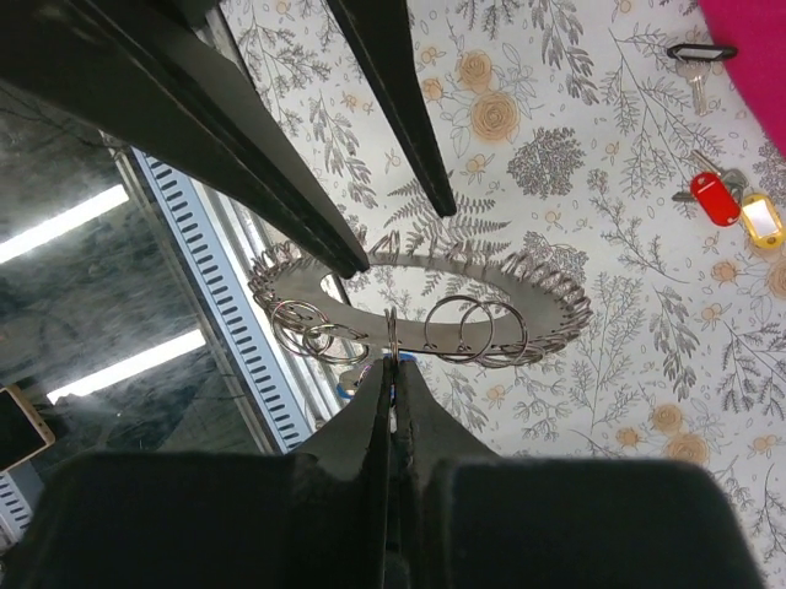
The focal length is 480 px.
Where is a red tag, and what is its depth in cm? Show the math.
Location: (708, 189)
Opposite edges: (698, 176), (733, 223)
Apparent span = sqrt((733 - 698)**2 + (223 - 176)**2) = 59 px
True span ~ 4.8 cm
Depth = focal length * true span / apparent span = 480 * 4.8 / 59 = 39.1 cm
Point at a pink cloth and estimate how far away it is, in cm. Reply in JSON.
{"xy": [749, 25], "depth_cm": 35.3}
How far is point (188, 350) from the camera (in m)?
0.491
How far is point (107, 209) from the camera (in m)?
0.464
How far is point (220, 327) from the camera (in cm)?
48.0
